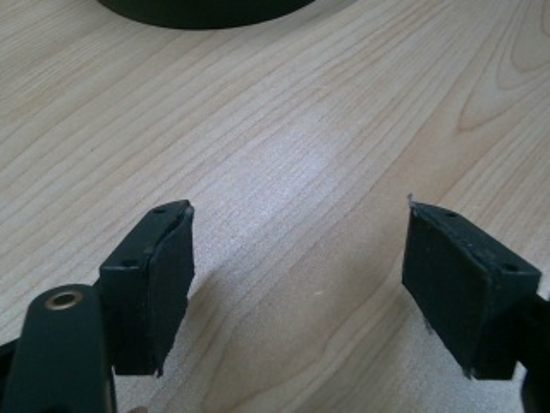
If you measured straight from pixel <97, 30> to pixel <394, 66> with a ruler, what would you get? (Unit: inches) 5.4 in
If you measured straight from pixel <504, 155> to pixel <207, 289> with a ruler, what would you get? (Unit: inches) 4.5 in
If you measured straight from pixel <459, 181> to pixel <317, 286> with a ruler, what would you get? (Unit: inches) 2.5 in
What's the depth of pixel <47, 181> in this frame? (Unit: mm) 129 mm
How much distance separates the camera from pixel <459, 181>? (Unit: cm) 13.2 cm
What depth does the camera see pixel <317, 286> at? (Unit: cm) 11.2 cm
